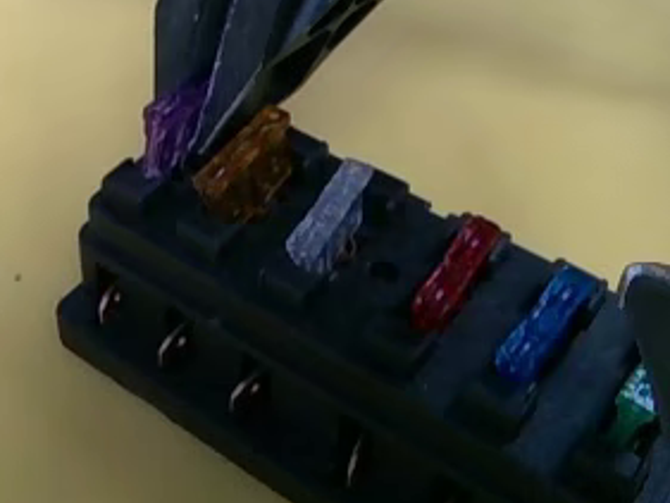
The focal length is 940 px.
Input: How much distance lies between the spot at 180,313 and the purple fuse @ 170,127, point to point?
Output: 2.8 cm
Input: What's the distance from my viewpoint to the purple fuse @ 170,127?
Output: 14.1 cm
Input: Give an estimate of the distance between the fuse box @ 370,415 and the spot at 101,411.
Output: 4.9 cm
Input: depth check: the spot at 652,361 beyond the spot at 349,427?
Output: No
Input: How far is the spot at 644,294 to the spot at 385,249?
Output: 4.7 cm
